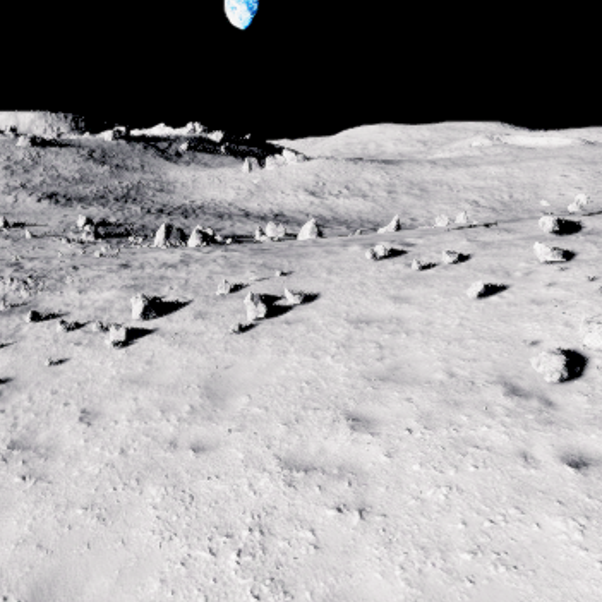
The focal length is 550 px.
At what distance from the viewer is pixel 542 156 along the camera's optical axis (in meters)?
82.7

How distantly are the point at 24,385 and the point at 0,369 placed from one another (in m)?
1.31

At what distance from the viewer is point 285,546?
16.9ft

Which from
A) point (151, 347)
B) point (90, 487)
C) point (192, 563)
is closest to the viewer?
point (192, 563)

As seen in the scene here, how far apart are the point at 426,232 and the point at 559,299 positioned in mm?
8283

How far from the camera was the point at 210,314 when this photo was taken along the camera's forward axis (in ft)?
38.4

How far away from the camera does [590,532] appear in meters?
4.90

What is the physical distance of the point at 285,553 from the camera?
509 cm

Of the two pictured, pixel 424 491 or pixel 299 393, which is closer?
pixel 424 491

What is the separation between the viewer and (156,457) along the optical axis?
22.2 ft

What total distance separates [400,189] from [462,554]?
72.2 m

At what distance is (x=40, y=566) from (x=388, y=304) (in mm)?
7313

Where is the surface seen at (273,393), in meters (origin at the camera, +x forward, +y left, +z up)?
(7.94, 0.43, -1.38)

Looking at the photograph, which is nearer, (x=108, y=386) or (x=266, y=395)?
(x=266, y=395)

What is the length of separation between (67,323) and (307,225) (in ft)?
74.4

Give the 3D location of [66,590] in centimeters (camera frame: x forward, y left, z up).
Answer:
(489, 230, -284)

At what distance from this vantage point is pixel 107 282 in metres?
16.8

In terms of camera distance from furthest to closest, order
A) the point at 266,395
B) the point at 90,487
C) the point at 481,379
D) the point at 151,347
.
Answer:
1. the point at 151,347
2. the point at 266,395
3. the point at 481,379
4. the point at 90,487

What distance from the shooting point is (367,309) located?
1045 cm

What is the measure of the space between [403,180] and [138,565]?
77.1 m

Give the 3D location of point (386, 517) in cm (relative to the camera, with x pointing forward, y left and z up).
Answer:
(536, -83, -215)

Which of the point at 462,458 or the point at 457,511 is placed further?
the point at 462,458

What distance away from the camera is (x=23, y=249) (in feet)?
113
